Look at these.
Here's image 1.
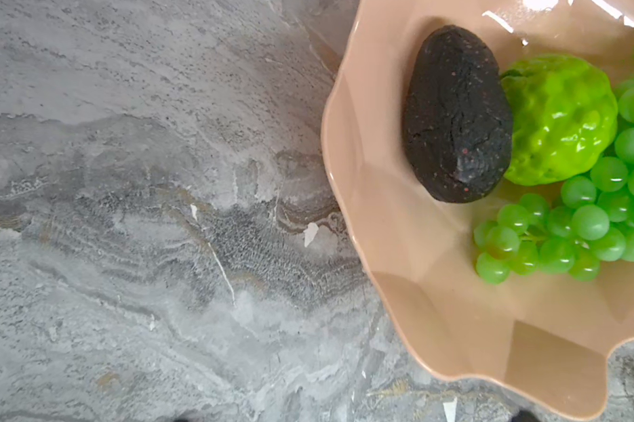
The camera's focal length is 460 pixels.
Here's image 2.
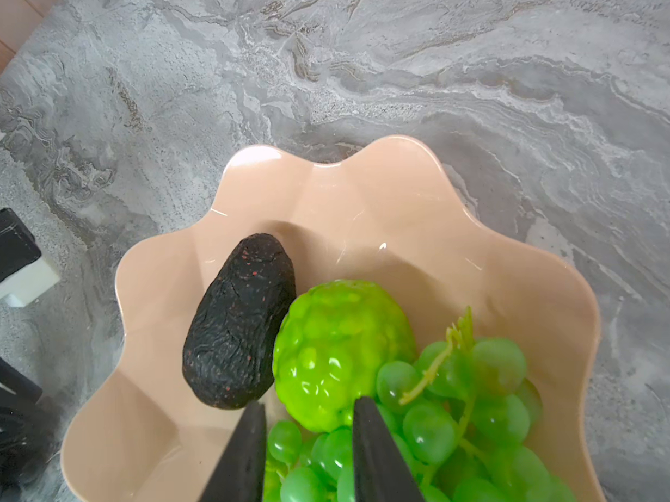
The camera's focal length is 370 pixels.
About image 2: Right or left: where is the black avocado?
Left
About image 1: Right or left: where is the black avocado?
Right
